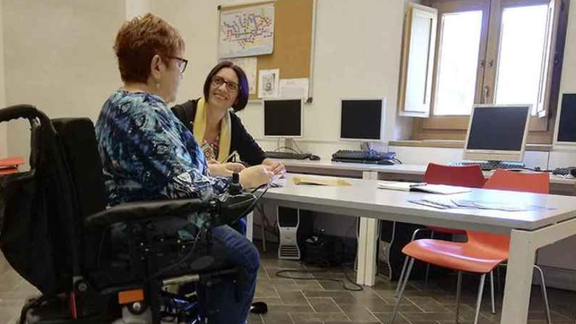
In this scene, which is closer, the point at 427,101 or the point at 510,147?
the point at 510,147

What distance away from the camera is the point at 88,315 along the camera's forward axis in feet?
3.59

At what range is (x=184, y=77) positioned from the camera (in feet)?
14.8

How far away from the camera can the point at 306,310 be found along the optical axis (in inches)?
94.4

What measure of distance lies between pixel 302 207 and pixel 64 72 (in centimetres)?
348

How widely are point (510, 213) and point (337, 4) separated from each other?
9.62 feet

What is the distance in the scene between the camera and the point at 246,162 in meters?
2.21

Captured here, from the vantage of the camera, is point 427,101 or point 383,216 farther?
point 427,101

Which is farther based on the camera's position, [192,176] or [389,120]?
[389,120]

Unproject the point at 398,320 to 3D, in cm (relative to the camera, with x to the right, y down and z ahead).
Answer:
(58, 84, 230)

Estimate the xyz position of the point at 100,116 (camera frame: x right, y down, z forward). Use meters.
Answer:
(-0.53, -0.13, 1.22)

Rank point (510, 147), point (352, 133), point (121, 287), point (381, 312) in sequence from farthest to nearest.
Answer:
point (352, 133)
point (510, 147)
point (381, 312)
point (121, 287)

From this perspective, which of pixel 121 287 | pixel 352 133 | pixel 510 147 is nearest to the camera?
pixel 121 287

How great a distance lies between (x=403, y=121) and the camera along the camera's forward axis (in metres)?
3.72

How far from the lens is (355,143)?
3.63 m

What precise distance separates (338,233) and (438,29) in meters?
1.91

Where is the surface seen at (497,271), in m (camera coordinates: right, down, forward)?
(1.21, 0.64, 2.57)

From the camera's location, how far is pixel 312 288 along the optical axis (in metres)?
2.78

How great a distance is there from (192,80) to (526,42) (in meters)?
3.01

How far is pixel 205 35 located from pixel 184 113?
102 inches

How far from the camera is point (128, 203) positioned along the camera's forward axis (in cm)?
109

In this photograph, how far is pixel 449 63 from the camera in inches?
145

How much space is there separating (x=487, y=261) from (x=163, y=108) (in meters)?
1.41
